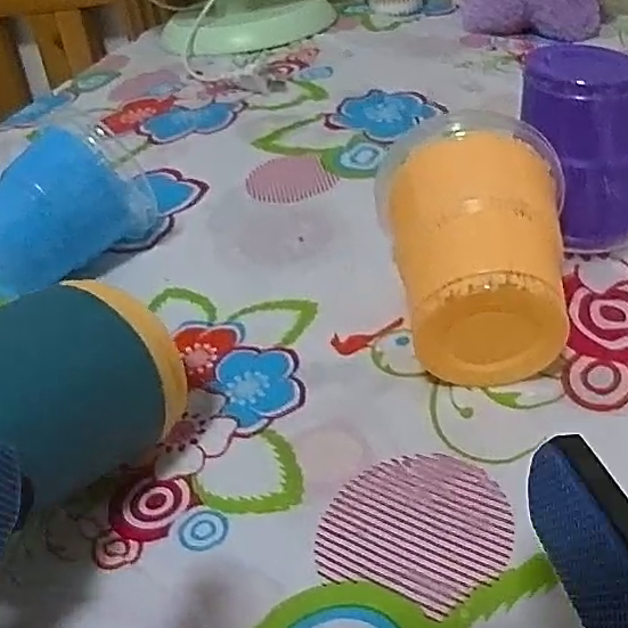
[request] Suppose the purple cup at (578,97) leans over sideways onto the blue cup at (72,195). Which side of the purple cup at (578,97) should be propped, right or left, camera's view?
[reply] Left.
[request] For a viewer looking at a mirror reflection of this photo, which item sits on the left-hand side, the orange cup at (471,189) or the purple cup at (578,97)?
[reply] The purple cup.
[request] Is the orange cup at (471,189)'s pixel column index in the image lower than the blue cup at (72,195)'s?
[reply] No.
